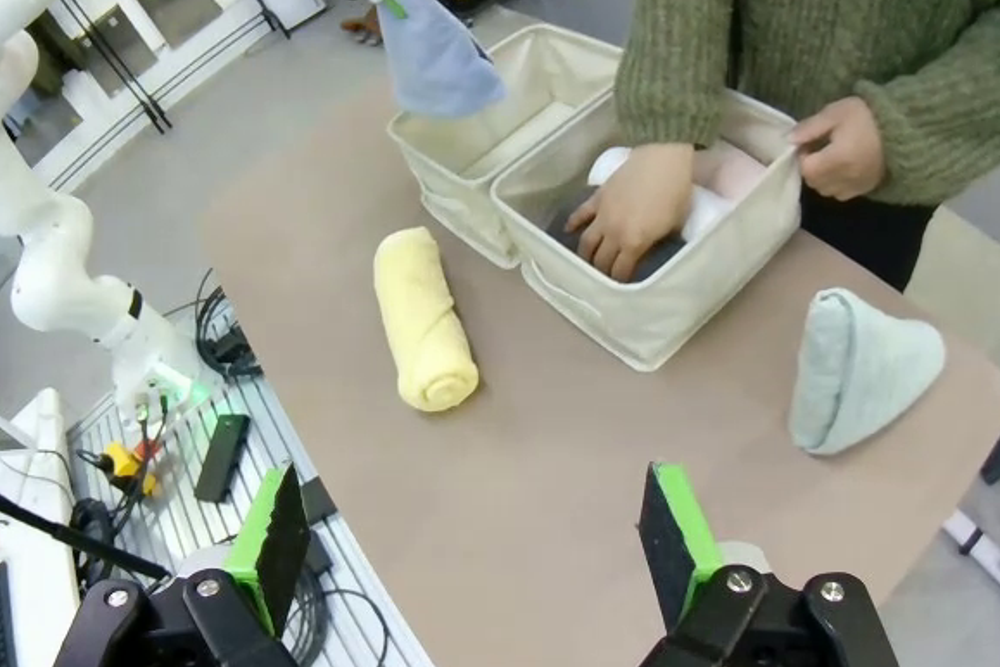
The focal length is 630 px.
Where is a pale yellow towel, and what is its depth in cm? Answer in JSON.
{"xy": [437, 374], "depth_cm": 62.6}
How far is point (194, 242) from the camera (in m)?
2.68
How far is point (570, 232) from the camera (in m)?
0.66
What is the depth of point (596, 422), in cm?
60.7
